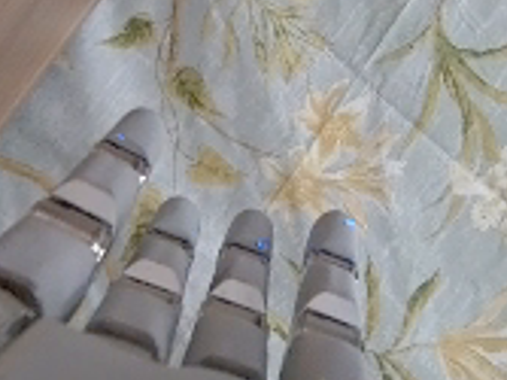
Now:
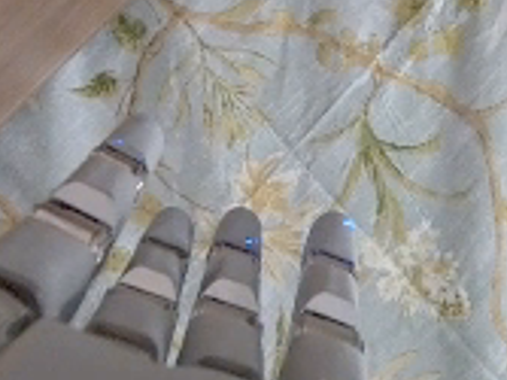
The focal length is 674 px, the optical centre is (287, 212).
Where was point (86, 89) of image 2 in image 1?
[118, 38]
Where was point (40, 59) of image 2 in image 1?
[63, 7]
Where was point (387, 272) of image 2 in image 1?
[480, 197]
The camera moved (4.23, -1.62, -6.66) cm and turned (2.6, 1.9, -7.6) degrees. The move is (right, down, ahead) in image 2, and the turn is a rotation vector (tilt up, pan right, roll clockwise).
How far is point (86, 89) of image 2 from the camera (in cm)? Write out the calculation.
In image 1: (118, 38)
Lens distortion: small, but non-square pixels can throw off triangulation
Depth ≈ 54.2 cm
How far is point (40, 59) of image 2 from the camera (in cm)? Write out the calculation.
In image 1: (63, 7)
Lens distortion: small, but non-square pixels can throw off triangulation
Depth ≈ 47.7 cm
